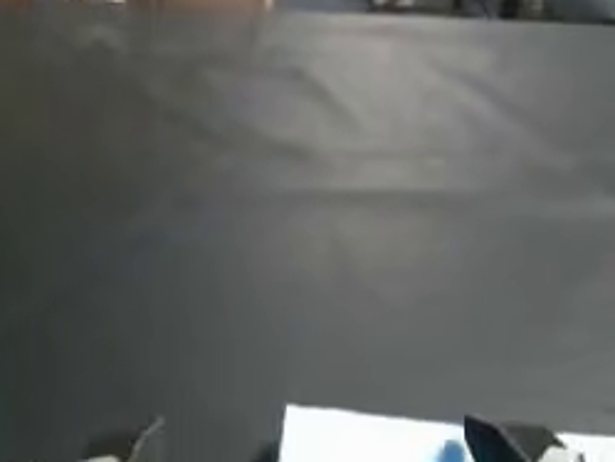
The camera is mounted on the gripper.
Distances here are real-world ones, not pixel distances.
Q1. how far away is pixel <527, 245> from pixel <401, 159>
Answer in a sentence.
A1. Pixel <527, 245> lies at a distance from pixel <401, 159> of about 7.3 cm.

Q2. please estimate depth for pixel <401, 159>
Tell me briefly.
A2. The distance from the camera to pixel <401, 159> is 37.3 cm.

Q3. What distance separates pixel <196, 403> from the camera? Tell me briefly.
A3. The camera's distance to pixel <196, 403> comes out to 25.4 cm.

